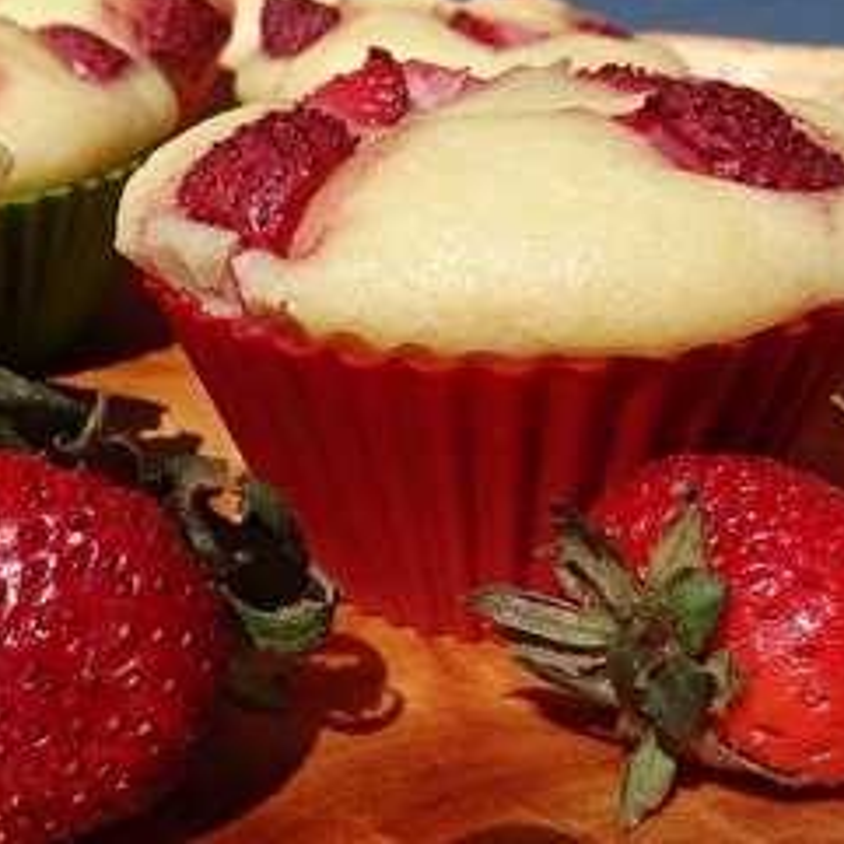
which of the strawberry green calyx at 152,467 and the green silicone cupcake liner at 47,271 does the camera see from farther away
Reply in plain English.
Probably the green silicone cupcake liner.
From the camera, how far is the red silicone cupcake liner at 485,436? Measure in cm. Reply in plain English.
The red silicone cupcake liner at 485,436 sits about 27 centimeters away.
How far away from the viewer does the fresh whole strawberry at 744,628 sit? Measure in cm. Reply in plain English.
I'd estimate 24 centimeters.
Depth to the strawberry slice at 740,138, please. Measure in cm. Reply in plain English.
Looks like 27 centimeters.
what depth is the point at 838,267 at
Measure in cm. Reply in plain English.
27 centimeters, roughly.
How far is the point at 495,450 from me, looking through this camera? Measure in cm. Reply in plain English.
It's roughly 27 centimeters from the lens.
